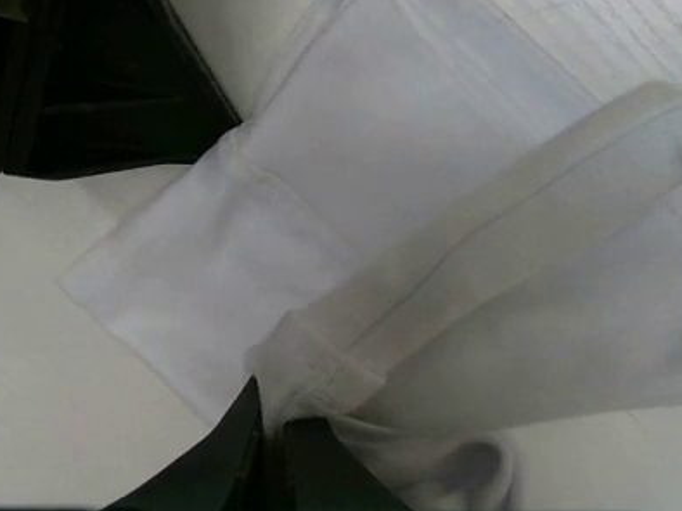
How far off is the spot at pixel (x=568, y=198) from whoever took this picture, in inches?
Roughly 8.7in
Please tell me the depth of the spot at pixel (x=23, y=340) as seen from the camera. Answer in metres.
Roughly 0.290m
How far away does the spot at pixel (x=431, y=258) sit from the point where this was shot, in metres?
Roughly 0.234m
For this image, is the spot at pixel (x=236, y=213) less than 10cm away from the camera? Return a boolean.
False
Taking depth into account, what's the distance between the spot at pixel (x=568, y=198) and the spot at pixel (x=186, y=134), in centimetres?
Roughly 12.5cm
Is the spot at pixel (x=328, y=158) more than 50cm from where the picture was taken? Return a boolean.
False
